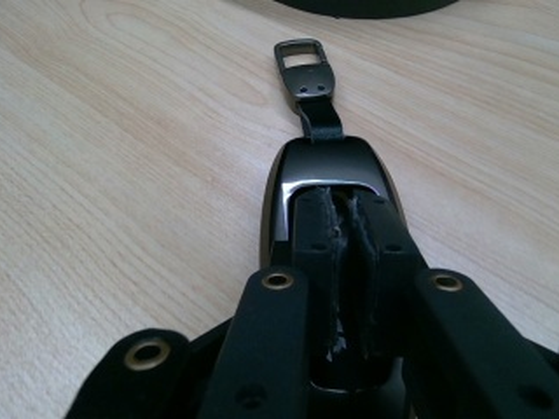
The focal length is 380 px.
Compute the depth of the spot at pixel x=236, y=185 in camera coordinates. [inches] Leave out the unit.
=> 5.2
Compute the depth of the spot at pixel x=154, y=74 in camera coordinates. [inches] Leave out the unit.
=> 6.6
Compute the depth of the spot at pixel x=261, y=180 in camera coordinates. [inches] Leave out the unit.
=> 5.2
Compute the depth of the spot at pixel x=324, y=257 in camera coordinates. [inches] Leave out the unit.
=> 3.0
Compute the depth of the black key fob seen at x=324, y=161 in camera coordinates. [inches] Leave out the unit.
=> 4.0
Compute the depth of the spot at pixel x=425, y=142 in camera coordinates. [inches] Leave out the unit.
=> 5.4
